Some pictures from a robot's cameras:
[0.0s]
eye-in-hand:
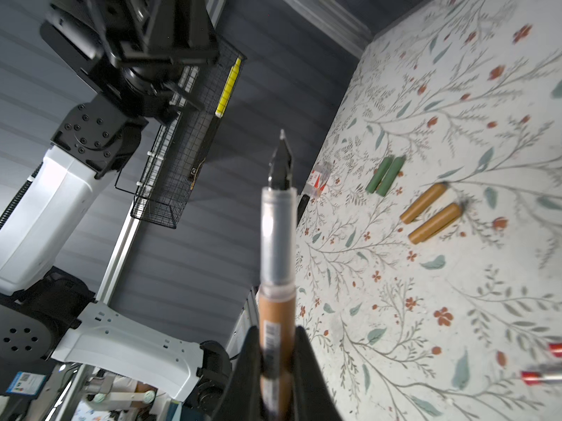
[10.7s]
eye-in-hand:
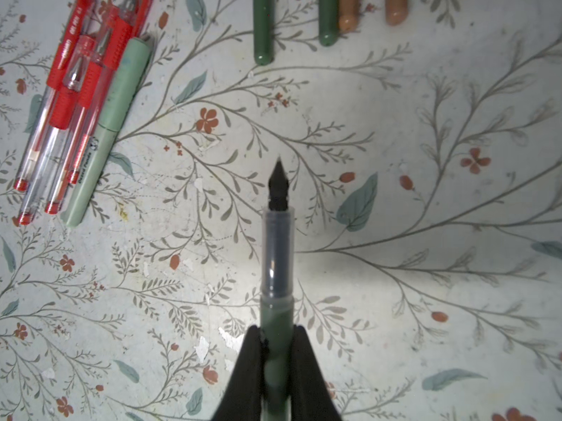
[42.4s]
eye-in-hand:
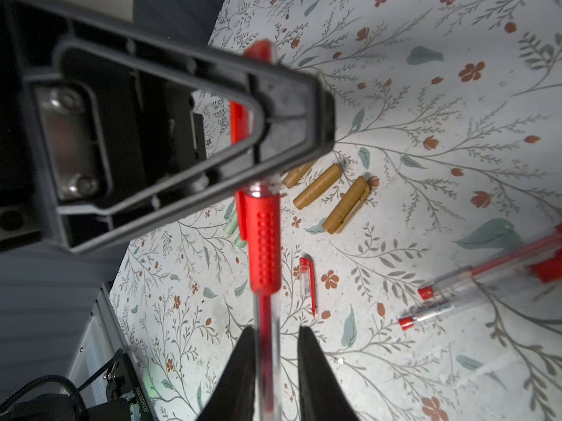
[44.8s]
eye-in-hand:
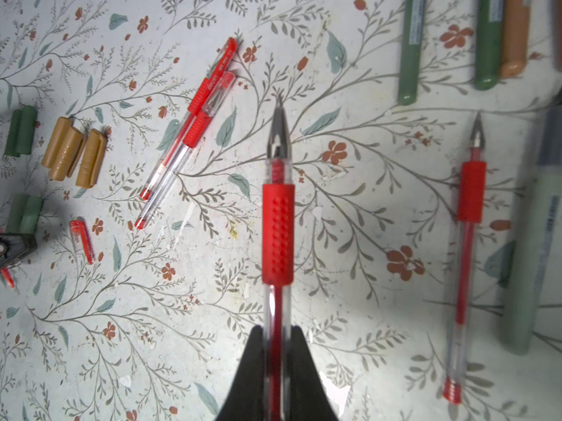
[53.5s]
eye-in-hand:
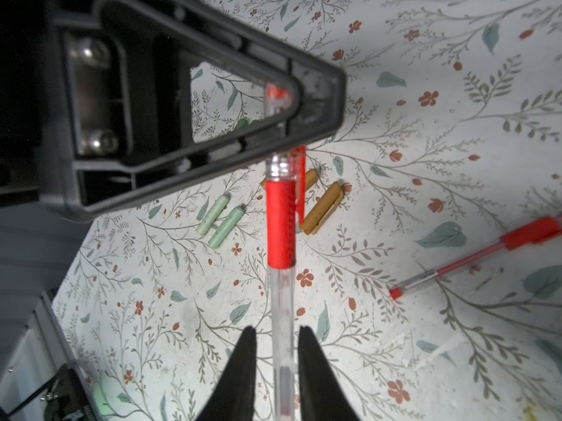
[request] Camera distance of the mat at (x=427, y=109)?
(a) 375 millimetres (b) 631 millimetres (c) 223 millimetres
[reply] c
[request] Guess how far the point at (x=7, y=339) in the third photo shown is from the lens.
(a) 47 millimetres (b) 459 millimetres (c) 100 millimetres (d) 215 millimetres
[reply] b
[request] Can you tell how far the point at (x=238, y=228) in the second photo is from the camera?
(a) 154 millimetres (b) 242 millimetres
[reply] a
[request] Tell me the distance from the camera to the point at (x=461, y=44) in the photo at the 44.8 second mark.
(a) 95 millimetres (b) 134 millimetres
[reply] b
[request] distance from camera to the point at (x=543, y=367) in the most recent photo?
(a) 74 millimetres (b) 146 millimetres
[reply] b
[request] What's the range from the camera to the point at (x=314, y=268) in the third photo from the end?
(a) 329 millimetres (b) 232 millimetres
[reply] b
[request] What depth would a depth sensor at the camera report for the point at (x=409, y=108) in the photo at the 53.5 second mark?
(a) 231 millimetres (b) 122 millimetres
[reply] a
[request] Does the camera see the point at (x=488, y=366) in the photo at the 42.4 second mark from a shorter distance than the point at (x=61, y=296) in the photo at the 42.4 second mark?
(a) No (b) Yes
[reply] b
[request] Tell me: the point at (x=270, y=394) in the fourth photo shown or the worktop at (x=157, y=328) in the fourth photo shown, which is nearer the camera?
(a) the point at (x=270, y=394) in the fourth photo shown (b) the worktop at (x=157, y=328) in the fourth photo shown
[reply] a
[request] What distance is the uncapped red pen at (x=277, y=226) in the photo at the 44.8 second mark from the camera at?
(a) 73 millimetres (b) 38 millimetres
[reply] a
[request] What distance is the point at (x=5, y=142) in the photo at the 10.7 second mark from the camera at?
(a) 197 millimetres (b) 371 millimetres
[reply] a
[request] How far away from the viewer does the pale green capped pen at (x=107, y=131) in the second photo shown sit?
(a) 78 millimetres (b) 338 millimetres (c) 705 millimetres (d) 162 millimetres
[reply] d
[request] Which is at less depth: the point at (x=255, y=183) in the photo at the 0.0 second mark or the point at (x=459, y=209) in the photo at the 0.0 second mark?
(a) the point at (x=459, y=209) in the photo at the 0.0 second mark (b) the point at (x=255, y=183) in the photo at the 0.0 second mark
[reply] a
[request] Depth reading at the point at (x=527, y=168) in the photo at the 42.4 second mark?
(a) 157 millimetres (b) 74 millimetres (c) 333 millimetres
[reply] a
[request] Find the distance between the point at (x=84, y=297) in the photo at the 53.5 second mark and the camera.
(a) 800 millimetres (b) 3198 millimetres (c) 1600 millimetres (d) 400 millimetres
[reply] d
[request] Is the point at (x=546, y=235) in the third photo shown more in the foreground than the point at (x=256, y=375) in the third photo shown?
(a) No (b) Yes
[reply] a
